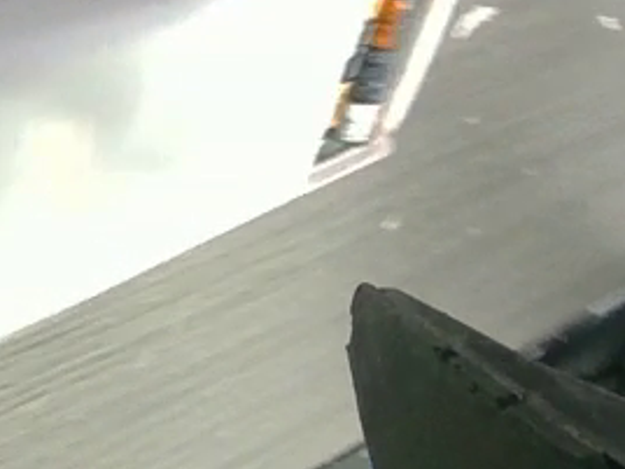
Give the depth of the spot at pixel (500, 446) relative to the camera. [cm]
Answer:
It's about 10.7 cm away.
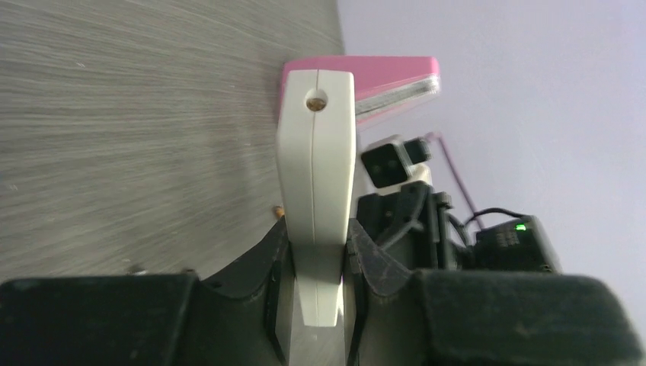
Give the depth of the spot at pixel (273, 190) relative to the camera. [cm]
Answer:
It's about 40.6 cm away.
